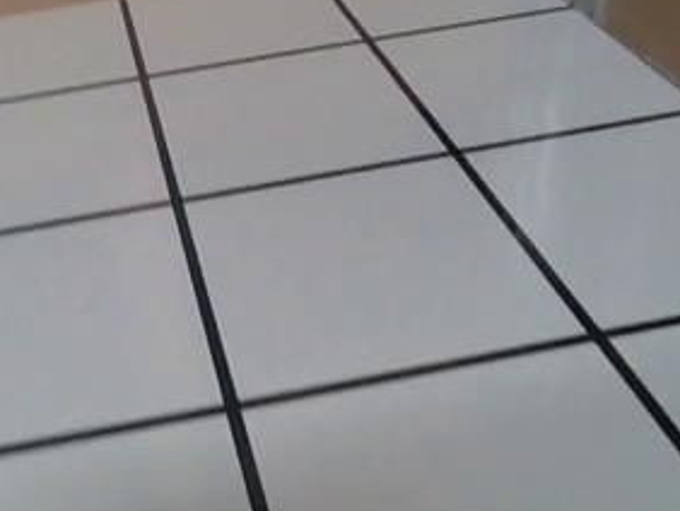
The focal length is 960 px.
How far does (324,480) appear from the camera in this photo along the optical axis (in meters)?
0.228

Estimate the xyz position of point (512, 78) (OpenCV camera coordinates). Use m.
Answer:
(0.067, -0.070, 0.389)

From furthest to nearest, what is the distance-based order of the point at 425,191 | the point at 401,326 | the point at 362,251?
the point at 425,191 → the point at 362,251 → the point at 401,326

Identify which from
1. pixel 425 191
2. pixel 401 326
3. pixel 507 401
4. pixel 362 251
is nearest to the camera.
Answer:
pixel 507 401

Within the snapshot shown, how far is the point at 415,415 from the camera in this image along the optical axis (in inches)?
9.63

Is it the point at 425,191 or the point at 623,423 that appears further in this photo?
the point at 425,191

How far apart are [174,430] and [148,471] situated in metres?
0.014

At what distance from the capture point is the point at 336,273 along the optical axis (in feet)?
0.956

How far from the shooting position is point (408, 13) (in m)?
0.443

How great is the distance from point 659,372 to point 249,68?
216 millimetres

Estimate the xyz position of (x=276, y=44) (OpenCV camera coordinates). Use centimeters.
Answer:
(-2.9, -9.4, 42.2)

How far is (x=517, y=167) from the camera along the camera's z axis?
1.105 ft

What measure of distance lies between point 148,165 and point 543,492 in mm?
186

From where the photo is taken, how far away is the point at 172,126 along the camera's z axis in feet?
1.196

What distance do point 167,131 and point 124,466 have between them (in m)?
0.167

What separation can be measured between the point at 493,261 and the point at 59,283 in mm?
132

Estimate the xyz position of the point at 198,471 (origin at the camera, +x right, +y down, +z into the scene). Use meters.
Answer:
(-0.034, 0.052, 0.230)

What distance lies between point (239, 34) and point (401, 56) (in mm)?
76

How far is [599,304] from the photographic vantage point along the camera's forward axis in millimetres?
279

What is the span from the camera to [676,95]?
375 millimetres

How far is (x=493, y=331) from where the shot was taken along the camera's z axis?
27.0 cm

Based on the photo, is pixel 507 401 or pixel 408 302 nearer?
pixel 507 401
